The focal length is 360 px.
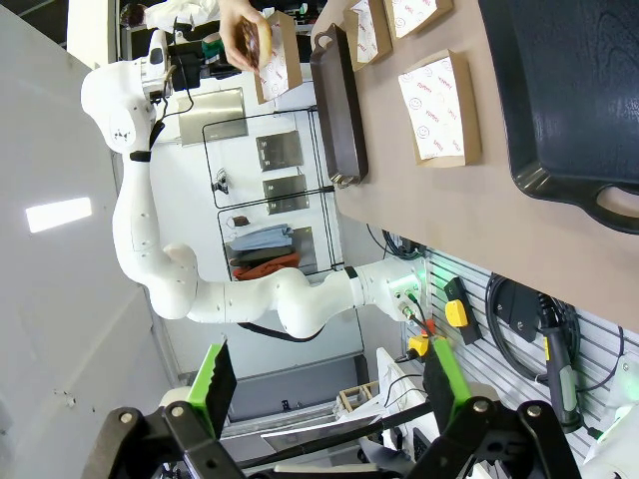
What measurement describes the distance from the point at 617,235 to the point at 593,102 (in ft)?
0.374

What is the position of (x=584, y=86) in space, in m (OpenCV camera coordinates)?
(0.223, -0.136, 0.226)

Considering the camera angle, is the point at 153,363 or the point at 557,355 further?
the point at 153,363

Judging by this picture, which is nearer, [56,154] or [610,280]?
[610,280]

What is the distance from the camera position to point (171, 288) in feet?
2.404

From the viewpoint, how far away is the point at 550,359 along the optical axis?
45.5cm

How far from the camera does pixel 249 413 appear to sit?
4.407 m

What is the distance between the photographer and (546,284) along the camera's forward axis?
338 millimetres

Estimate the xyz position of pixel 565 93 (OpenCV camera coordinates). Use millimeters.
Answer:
(218, -137, 249)

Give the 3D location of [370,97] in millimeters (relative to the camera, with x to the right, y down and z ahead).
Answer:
(103, -309, 695)

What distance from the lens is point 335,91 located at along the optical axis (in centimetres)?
88.1

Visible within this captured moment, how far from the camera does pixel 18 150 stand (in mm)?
1889

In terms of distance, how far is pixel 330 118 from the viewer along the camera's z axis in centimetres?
98.3

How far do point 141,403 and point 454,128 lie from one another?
3.824m

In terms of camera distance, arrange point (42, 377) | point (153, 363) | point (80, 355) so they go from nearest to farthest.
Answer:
point (42, 377) < point (80, 355) < point (153, 363)

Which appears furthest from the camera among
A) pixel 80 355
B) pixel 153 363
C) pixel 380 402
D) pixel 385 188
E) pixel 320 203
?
pixel 320 203

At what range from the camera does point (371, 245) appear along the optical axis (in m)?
3.474

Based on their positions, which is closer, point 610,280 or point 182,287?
point 610,280

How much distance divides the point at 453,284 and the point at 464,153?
43.8 centimetres

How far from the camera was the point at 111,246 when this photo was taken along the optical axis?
3369mm

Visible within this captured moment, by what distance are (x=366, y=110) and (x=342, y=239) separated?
3.704 meters

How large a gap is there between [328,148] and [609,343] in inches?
33.86

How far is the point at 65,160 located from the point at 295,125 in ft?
8.742
